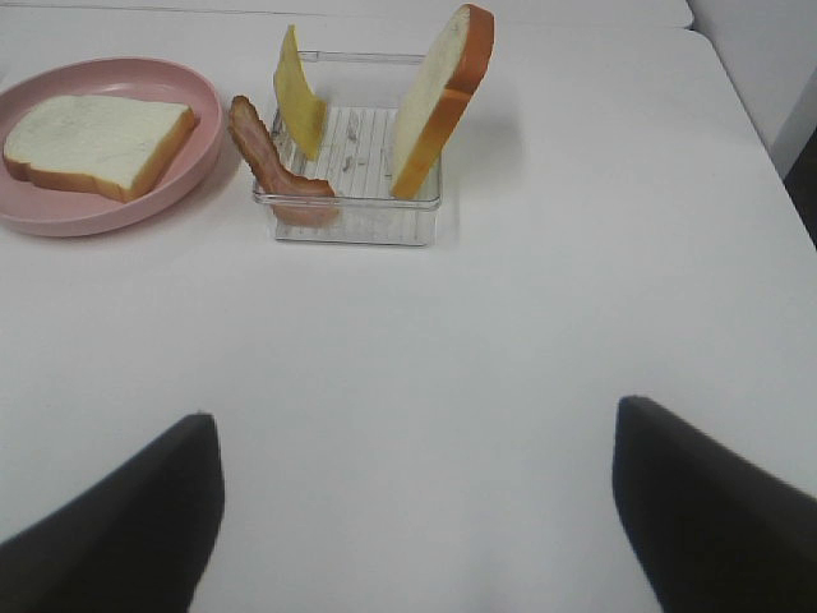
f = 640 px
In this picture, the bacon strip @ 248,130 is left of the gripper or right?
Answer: Left
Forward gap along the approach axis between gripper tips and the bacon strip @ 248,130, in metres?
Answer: 0.347 m
